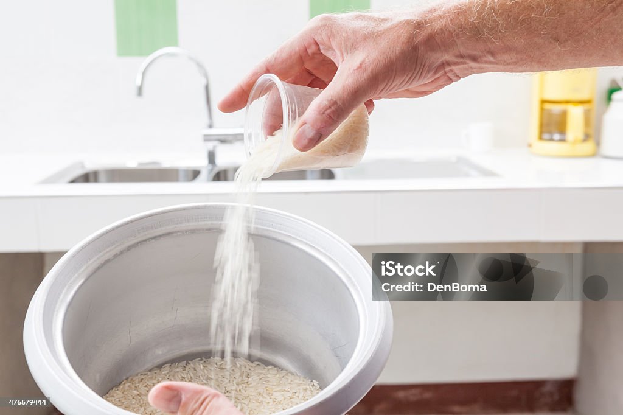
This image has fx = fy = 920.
Give the true size of the sink basin at <228, 172> along its longest axis.
=> roughly 1.14 meters
Need depth of the chrome faucet from the camera.
=> roughly 2.19 meters
Estimate the camera's range to the sink basin at <228, 172>.
=> roughly 2.31 meters
Whats the length of the chrome faucet
=> roughly 0.27 meters
